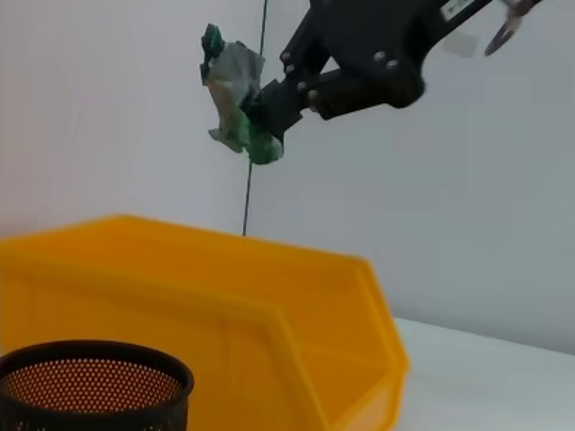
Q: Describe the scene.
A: A dark gripper at the top holds a crumpled green and whitish piece of material. Below it are a large yellow-orange open container and a round black mesh container. They are set against a plain pale background.
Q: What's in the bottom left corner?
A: A black mesh container
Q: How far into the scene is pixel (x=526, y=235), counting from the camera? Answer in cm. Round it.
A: Approximately 82 centimetres
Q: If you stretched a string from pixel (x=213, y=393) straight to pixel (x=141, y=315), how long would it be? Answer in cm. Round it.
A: Approximately 5 centimetres
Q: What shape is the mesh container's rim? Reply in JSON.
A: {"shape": "round"}
